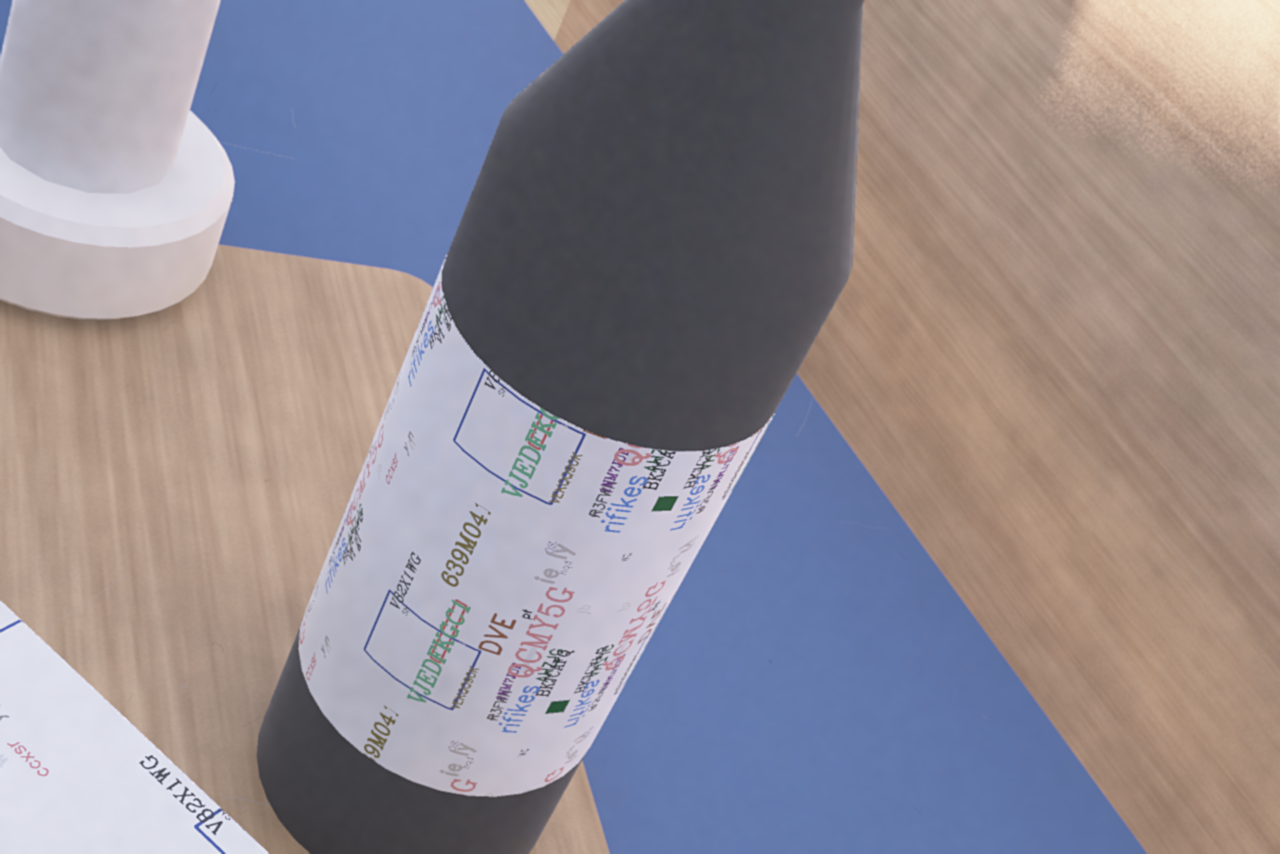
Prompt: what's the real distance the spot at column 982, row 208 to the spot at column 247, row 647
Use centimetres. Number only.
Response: 37.1

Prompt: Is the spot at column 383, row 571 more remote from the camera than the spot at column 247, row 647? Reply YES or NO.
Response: NO.

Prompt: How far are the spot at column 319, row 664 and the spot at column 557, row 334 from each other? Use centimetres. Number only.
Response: 12.0

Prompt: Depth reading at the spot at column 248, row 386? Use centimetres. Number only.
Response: 58.9

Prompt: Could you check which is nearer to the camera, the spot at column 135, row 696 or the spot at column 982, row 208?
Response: spot at column 135, row 696

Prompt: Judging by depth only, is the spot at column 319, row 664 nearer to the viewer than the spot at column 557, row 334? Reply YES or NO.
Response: NO.

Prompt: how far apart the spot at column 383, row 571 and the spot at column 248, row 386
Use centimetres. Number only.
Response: 18.2

